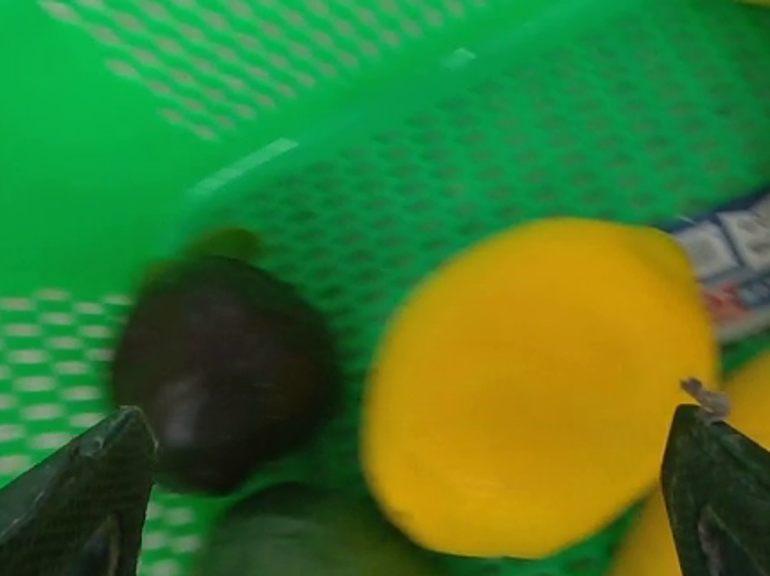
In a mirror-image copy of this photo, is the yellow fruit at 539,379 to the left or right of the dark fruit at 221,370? left
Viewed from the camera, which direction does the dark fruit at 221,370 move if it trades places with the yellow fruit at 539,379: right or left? right
